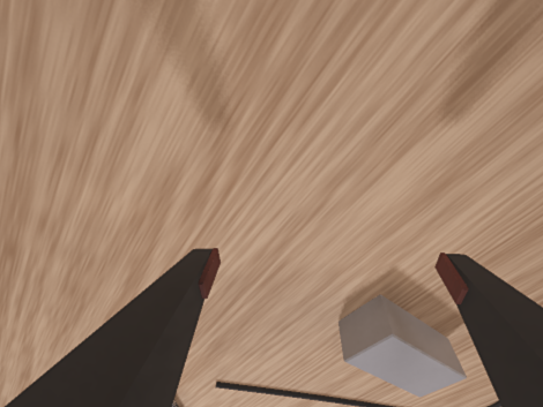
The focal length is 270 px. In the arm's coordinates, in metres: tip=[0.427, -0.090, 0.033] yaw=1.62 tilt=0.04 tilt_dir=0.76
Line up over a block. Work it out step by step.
Block: pixel (399, 348)
Spot straight below the gripper: (320, 200)
Error right in the image ≈ 0.047 m
Error up in the image ≈ -0.079 m
Image right, in the arm's axes = (cos(yaw), sin(yaw)) = (cos(1.62), sin(1.62)) = (-0.049, 0.999)
Image up, in the arm's axes = (-sin(yaw), cos(yaw)) = (-0.999, -0.049)
Move = error right * image right + error up * image up = 0.047 * (-0.049, 0.999) + (-0.079) * (-0.999, -0.049) = (0.077, 0.051) m
Target = tip + move = (0.427, -0.090) + (0.077, 0.051) = (0.504, -0.039) m
Distance to move = sqrt(0.077^2 + 0.051^2) = 0.092 m
Lined up before the move (within 0.02 m)? 0.092 >= 0.02, so no
